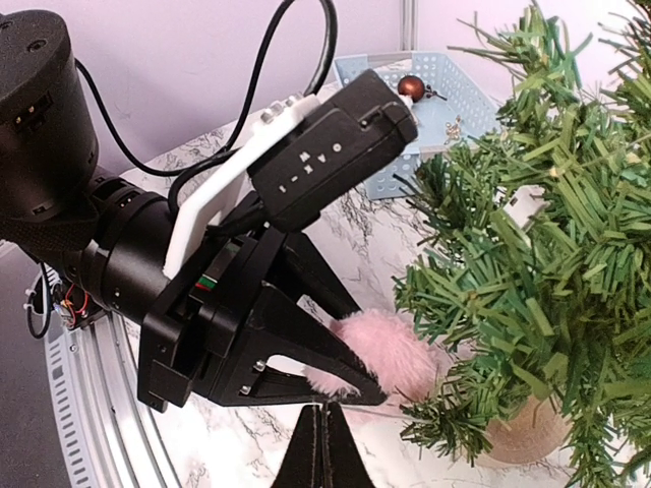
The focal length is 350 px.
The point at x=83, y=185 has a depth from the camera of eleven centimetres.
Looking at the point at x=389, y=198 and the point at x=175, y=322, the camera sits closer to the point at x=175, y=322.
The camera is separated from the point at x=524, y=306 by eight centimetres.
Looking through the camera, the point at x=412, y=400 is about fourteen centimetres away.
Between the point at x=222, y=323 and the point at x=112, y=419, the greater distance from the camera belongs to the point at x=112, y=419.
